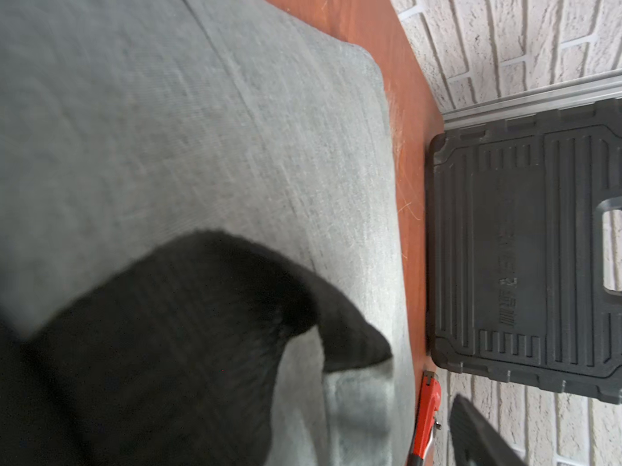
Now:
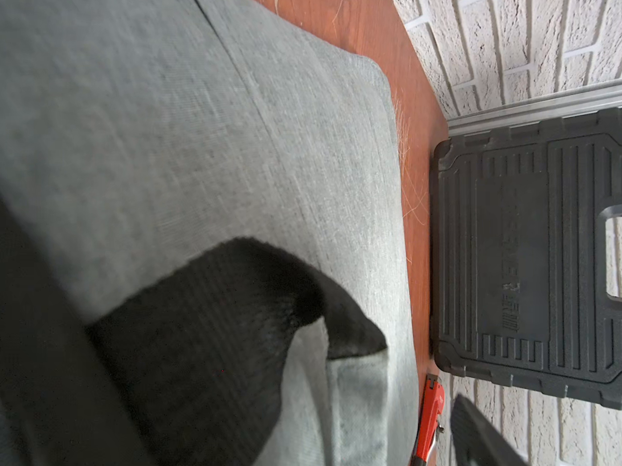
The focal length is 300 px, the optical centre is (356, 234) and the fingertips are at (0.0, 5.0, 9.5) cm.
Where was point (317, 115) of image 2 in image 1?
[306, 102]
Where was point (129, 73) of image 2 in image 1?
[81, 45]
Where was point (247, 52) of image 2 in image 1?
[226, 31]
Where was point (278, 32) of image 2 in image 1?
[261, 14]
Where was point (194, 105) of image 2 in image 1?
[163, 85]
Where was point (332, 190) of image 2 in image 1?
[324, 182]
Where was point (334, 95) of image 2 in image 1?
[324, 82]
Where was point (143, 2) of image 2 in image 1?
out of view
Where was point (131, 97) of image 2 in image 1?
[83, 72]
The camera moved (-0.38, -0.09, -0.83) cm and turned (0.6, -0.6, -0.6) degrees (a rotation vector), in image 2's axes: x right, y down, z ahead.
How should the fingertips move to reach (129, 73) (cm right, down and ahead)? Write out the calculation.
In image 1: (81, 45)
Lens distortion: small
Without the rotation = (81, 45) rotated by (-0.6, 0.6, 0.6) degrees = (90, 48)
Disparity in x = 90 - 129 = -39 px
Pixels from centre = 90 - 356 = -266 px
Depth = (focal length × move right - pixels from centre × move ahead) / disparity = (300 × (-0.38) - (-266) × (-0.83)) / (-39) = (-114 - 220.78) / (-39) = -334.78 / (-39) = 8.6 cm
Right of the camera ≈ -6.5 cm
Down from the camera ≈ -4.4 cm
Offset = (right, down, depth) - fingertips = (-6.5, -4.4, 8.6) - (0.0, 5.0, 9.5) = (-6.5, -9.4, -0.9) cm
Would closing now pinch that exact spot? no
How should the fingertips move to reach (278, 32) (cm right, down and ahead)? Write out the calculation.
In image 1: (261, 14)
Lens distortion: small
Without the rotation = (261, 14) rotated by (-0.6, 0.6, 0.6) degrees = (267, 19)
Disparity in y = 19 - 32 = -13 px
Pixels from centre = 19 - 234 = -215 px
Depth = (focal length × move down - pixels from centre × move ahead) / disparity = (300 × (-0.09) - (-215) × (-0.83)) / (-13) = (-27 - 178.45) / (-13) = -205.45 / (-13) = 15.8 cm
Right of the camera ≈ -4.1 cm
Down from the camera ≈ -10.0 cm
Offset = (right, down, depth) - fingertips = (-4.1, -10.0, 15.8) - (0.0, 5.0, 9.5) = (-4.1, -15.0, 6.3) cm
Would closing now pinch that exact spot? no
